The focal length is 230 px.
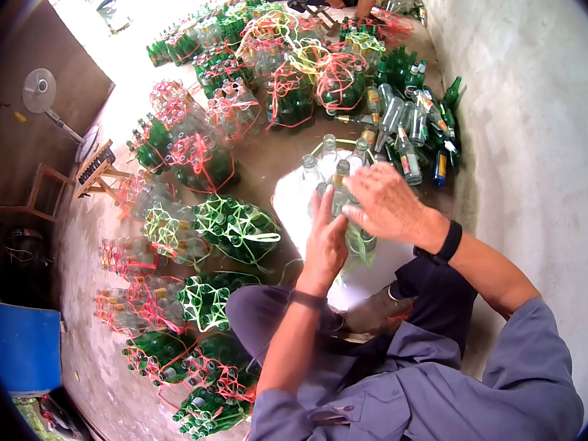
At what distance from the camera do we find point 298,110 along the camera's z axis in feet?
2.955

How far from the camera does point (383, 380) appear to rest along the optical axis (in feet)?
1.027

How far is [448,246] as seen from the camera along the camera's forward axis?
9.75 inches

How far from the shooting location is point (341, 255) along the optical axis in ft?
1.245

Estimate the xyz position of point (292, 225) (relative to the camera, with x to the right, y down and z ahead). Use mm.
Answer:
(-4, 15, 685)

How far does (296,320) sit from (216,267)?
23.79 inches

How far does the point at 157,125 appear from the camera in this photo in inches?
38.96

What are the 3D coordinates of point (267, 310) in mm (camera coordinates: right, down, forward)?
(-53, 172, 411)

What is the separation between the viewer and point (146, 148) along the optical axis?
927 millimetres

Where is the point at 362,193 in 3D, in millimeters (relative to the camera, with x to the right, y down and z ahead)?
(97, -38, 312)

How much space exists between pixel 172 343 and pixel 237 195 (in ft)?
2.316

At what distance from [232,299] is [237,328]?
57 mm

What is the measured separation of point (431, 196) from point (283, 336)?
852mm

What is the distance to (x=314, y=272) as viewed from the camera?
0.381m

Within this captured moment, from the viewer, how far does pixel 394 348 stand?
1.269ft

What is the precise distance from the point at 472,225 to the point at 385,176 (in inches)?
24.34

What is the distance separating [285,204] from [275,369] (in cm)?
49.0

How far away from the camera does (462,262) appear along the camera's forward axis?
23.9cm
